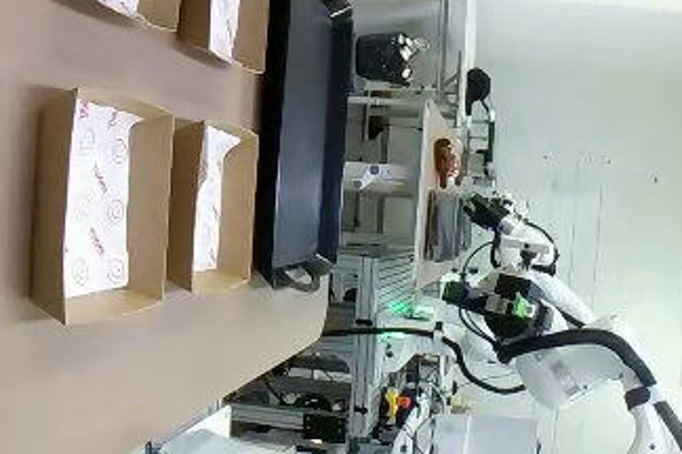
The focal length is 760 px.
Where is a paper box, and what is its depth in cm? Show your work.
Pixel: (102, 175)
Edge pixels: (95, 319), (109, 93)
Span in pixels = sqrt((109 - 95)^2 + (319 - 93)^2) = 226 px
Physical span ≈ 15.6 cm
Distance from the camera = focal length * physical span / span in pixels = 760 * 15.6 / 226 = 52.5 cm
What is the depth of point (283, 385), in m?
2.755
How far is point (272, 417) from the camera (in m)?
2.670
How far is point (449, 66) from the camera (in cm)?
370.2
